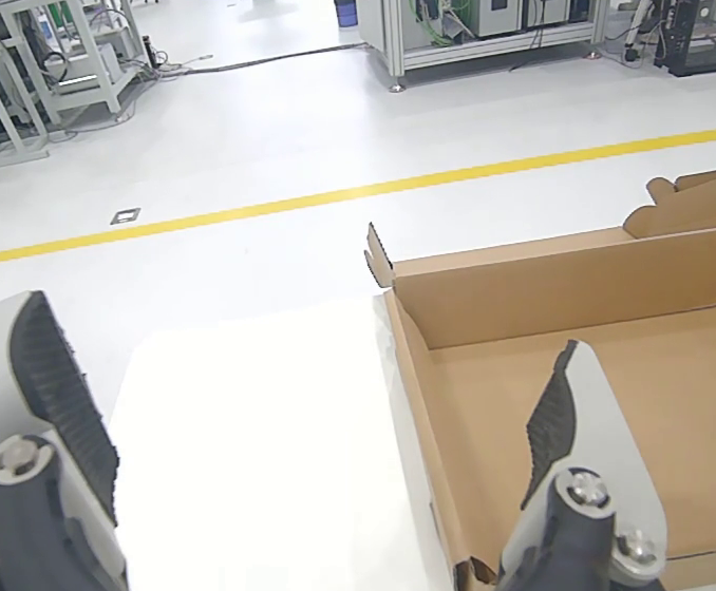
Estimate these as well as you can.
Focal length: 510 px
Give an estimate of the distance between point (421, 217) and point (27, 369).
(A) 1.88m
(B) 0.22m
(C) 0.45m
(D) 0.92m
Answer:
(A) 1.88m
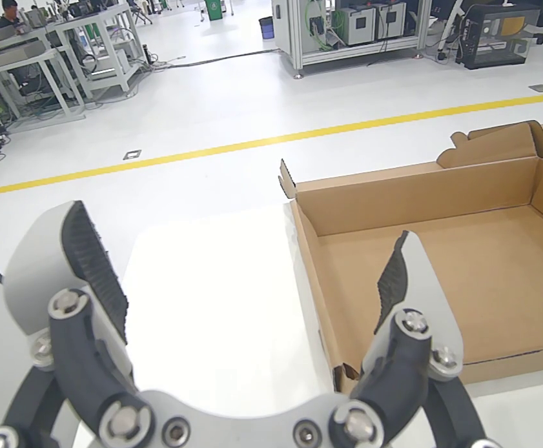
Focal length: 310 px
Give an estimate of the distance between point (353, 142) and point (206, 104).
(A) 2.50m
(B) 0.84m
(C) 0.49m
(D) 1.45m
Answer:
(D) 1.45m
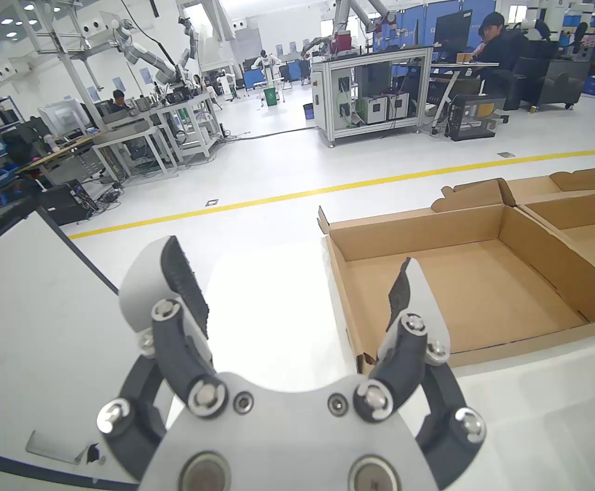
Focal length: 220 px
Give an estimate of the distance between point (271, 269) and point (275, 20).
(A) 6.64m
(B) 4.47m
(C) 3.00m
Answer:
(A) 6.64m
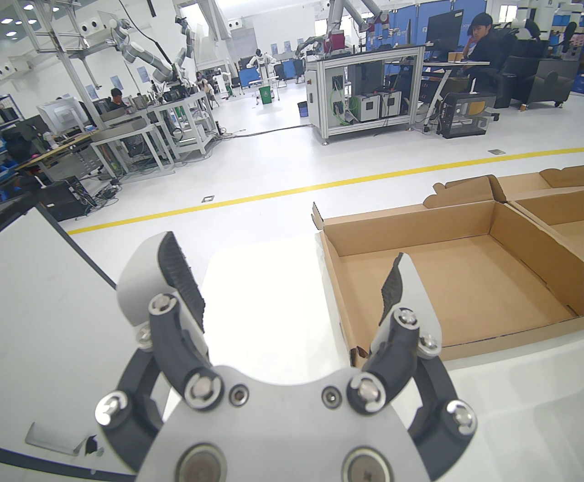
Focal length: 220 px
Give an estimate of the distance between point (197, 217) and point (428, 86).
(A) 4.94m
(B) 7.55m
(C) 11.54m
(D) 3.23m
Answer:
(D) 3.23m
